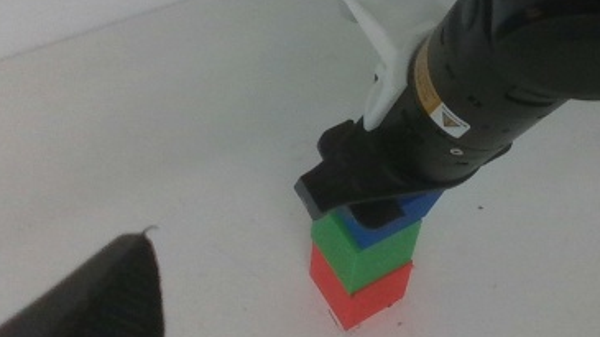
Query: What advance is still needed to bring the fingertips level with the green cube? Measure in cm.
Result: approx. 28.4 cm
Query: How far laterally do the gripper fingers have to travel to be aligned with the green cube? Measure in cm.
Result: 0.6 cm to the left
